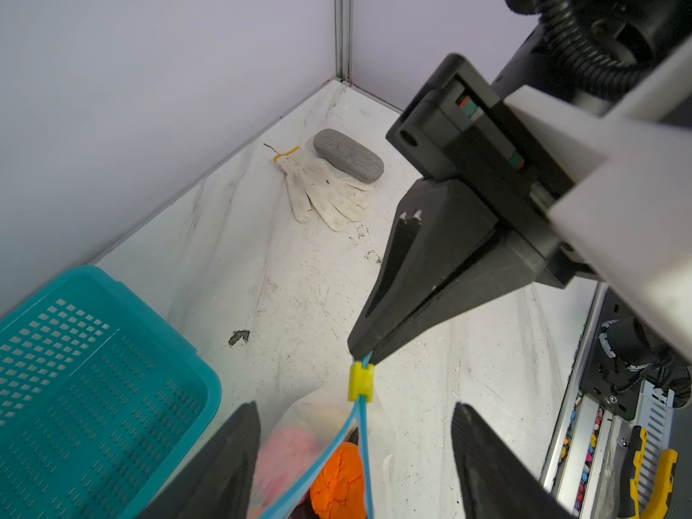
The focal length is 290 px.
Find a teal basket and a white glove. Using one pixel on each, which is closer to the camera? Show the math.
Teal basket: pixel (84, 393), depth ≈ 38.9 cm
White glove: pixel (321, 184), depth ≈ 57.5 cm
Compare the depths: 38.9 < 57.5
Closer: teal basket
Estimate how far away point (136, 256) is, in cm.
49.1
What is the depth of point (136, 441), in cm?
36.7
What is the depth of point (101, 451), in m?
0.361
